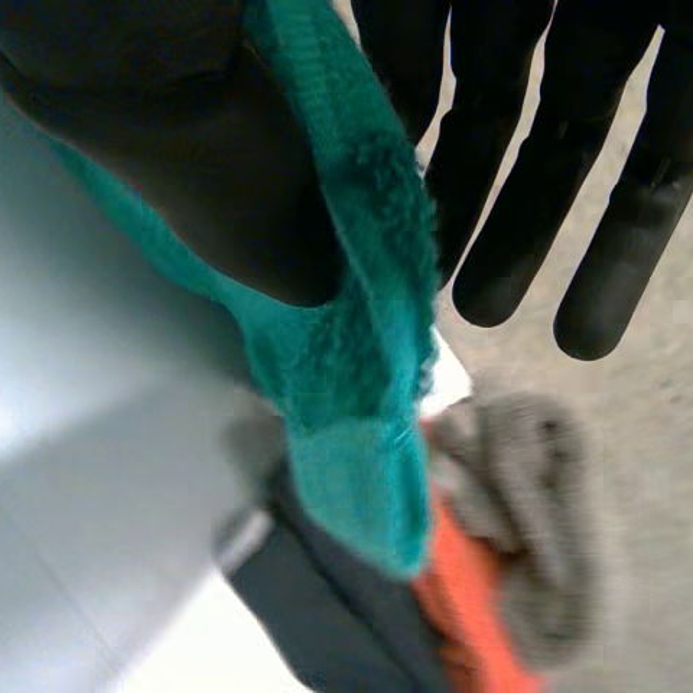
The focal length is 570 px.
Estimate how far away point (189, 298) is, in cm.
40.4
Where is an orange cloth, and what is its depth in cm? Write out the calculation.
Location: (455, 592)
Endpoints: (426, 614), (495, 588)
Apparent size = sqrt((495 - 426)**2 + (614 - 588)**2) = 74 px
Actual size ~ 4.3 cm
Depth = focal length * actual size / apparent size = 570 * 4.3 / 74 = 33.1 cm
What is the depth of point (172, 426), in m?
0.340
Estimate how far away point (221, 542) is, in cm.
32.7
